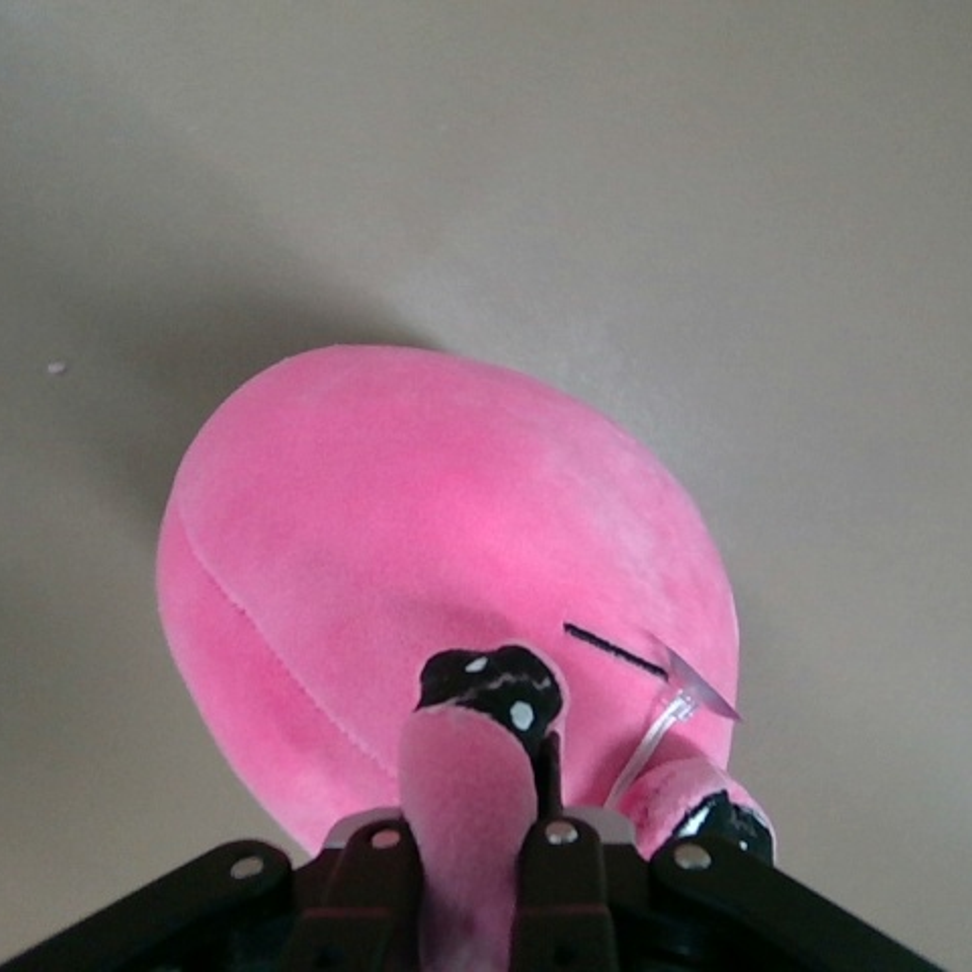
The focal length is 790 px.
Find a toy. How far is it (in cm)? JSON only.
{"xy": [383, 507], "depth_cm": 20.7}
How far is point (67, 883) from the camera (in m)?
0.40
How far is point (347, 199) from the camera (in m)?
0.36
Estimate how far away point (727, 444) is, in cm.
40.4
